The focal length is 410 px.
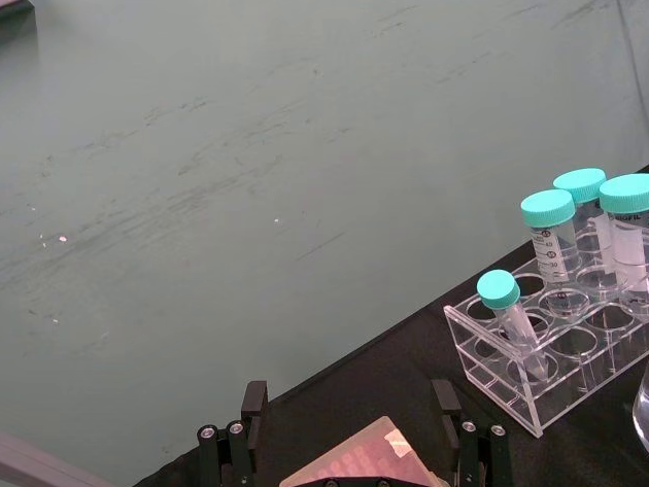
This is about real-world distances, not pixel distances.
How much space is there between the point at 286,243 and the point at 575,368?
0.501 metres

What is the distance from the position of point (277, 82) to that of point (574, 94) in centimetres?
66.6

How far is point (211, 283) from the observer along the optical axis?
0.718m

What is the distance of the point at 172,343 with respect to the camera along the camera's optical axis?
71.6cm

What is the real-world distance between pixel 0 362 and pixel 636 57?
138.9cm

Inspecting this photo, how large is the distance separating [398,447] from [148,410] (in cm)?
52.6

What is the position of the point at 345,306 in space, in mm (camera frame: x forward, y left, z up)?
(823, -42, -127)

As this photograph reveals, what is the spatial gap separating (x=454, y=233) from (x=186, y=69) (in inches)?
24.04

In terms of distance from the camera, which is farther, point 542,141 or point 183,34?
point 542,141

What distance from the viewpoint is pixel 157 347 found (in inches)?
27.82

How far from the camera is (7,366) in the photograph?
0.632m

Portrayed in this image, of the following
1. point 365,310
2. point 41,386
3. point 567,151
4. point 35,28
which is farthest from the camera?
point 567,151

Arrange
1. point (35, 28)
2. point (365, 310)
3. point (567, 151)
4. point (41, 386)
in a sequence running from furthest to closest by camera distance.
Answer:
point (567, 151) → point (365, 310) → point (41, 386) → point (35, 28)

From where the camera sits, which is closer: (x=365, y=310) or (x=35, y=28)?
(x=35, y=28)

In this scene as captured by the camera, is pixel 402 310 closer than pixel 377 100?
No

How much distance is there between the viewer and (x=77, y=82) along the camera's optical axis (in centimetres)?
59.1

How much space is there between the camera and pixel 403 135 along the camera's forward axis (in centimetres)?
77.9

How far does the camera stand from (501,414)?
389 millimetres

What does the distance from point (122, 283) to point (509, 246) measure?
32.19 inches

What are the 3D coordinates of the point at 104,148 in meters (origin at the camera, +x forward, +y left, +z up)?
(0.620, 0.339, 0.146)

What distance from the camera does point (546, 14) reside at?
2.668 ft

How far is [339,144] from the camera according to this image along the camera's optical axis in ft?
2.436

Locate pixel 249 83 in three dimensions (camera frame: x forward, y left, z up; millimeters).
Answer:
(668, 124, 265)
